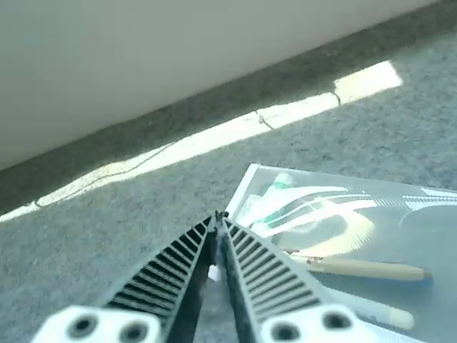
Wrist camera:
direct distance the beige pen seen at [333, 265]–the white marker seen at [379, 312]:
42 mm
